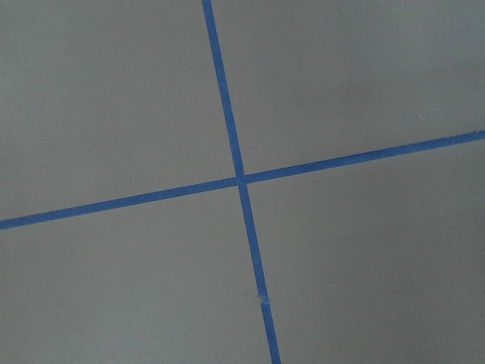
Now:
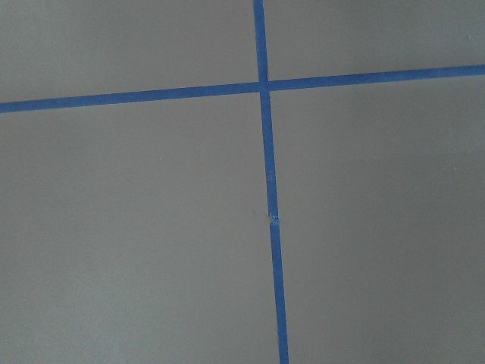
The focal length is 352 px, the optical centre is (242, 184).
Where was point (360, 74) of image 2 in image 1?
[326, 160]
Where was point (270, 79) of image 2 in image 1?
[245, 173]
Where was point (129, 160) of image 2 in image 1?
[125, 259]
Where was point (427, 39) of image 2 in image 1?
[382, 123]
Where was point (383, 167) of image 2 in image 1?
[359, 240]
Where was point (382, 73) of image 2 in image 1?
[346, 157]
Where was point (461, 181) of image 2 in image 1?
[432, 245]
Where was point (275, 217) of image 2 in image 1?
[265, 297]
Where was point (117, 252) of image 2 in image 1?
[121, 345]
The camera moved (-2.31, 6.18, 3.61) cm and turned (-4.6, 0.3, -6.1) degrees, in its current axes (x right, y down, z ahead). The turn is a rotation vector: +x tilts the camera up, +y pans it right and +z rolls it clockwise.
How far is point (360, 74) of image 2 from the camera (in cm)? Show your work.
Match in image 1: (326, 160)
Lens distortion: small
Corrected for the turn = (326, 160) rotated by (4.6, -0.3, 6.1) degrees = (328, 141)
Parallax in y = 141 − 74 = 67 px
Pixels from centre = 141 − 184 = -43 px
Depth = (focal length × move down − pixels from centre × move ahead) / parallax = (352 × 6.18 − (-43) × 3.61) / 67 = (2175.36 − (-155.23)) / 67 = 2330.59 / 67 = 34.8 cm
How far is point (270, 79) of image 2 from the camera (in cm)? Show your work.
Match in image 1: (245, 173)
Lens distortion: small
Corrected for the turn = (245, 173) rotated by (4.6, -0.3, 6.1) degrees = (246, 145)
Parallax in y = 145 − 79 = 66 px
Pixels from centre = 145 − 184 = -39 px
Depth = (focal length × move down − pixels from centre × move ahead) / parallax = (352 × 6.18 − (-39) × 3.61) / 66 = (2175.36 − (-140.79)) / 66 = 2316.15 / 66 = 35.1 cm
